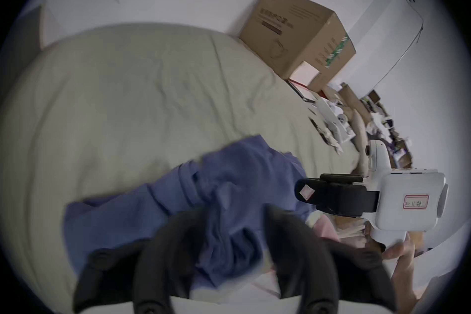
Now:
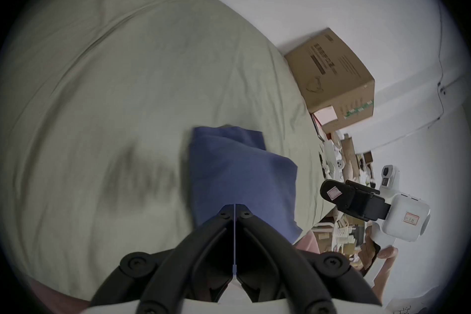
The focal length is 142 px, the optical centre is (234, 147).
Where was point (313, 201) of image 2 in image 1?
hidden
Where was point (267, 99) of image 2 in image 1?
[201, 95]
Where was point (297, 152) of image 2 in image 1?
[264, 136]
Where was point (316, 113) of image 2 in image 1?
[292, 77]
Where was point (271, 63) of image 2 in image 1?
[211, 52]
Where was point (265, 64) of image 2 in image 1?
[201, 57]
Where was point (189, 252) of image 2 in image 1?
on the gripper
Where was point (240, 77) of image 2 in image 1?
[156, 91]
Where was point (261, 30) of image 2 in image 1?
[201, 25]
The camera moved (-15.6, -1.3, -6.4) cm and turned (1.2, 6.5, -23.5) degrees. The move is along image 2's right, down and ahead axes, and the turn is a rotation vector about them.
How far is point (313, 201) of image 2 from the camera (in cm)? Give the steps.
In image 1: hidden, so can't triangulate
Depth by eye ~ 41.8 cm
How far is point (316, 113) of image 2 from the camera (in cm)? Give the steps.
In image 1: (292, 77)
Lens distortion: too large to triangulate
Depth by eye ~ 82.3 cm
